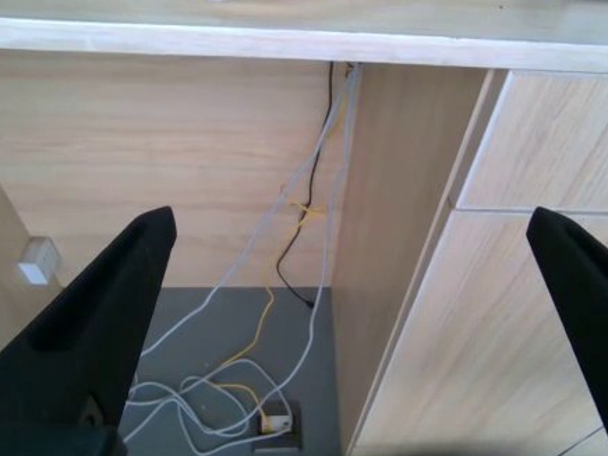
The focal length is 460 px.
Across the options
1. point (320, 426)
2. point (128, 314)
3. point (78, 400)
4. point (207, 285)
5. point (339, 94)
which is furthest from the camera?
point (207, 285)

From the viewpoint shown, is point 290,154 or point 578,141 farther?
point 290,154

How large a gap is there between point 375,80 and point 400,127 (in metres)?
0.157

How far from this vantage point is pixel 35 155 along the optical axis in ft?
3.068

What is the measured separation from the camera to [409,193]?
1.588 ft

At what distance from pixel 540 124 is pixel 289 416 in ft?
2.924

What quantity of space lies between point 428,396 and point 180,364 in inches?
26.33

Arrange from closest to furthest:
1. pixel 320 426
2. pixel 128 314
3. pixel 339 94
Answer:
pixel 128 314, pixel 339 94, pixel 320 426

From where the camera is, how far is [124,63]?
797 mm

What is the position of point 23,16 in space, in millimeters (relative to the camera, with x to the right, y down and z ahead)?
(-162, -123, 273)

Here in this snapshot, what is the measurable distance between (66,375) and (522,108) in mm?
327

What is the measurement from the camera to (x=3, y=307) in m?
1.022

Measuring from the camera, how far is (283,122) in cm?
87.0

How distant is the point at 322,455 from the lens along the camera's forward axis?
0.990 meters

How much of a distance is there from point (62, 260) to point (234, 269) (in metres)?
0.434

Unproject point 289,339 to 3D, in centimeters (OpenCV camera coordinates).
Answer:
(-3.7, 28.4, 115.2)

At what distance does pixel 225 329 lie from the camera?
1170mm

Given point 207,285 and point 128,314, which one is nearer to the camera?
point 128,314

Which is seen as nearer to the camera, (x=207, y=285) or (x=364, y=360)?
(x=364, y=360)

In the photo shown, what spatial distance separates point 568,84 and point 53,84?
81.9cm

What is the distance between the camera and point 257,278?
1223mm

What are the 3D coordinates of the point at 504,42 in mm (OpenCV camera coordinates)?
(123, -114, 279)

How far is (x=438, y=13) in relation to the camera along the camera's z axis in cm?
29.1
